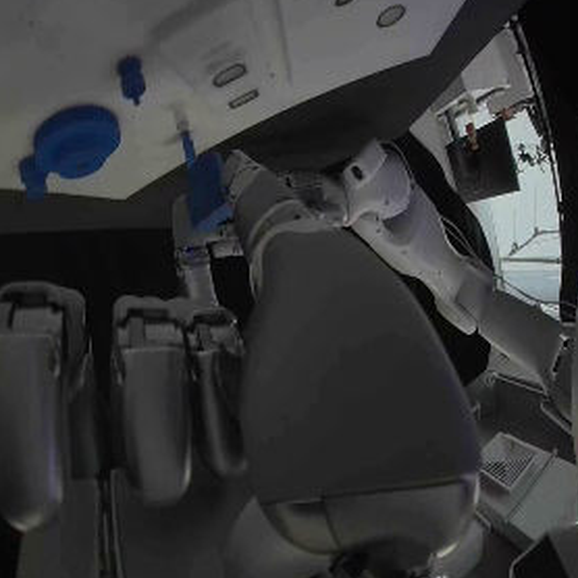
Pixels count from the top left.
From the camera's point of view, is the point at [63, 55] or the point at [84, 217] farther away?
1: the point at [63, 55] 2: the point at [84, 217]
2
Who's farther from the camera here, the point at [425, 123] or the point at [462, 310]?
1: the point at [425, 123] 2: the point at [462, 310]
1
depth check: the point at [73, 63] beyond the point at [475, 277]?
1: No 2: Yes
1
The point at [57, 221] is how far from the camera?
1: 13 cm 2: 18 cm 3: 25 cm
3
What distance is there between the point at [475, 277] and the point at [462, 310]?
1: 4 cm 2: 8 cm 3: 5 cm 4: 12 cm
3
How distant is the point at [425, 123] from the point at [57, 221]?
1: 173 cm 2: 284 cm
1
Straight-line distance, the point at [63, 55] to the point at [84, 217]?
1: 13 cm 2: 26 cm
2
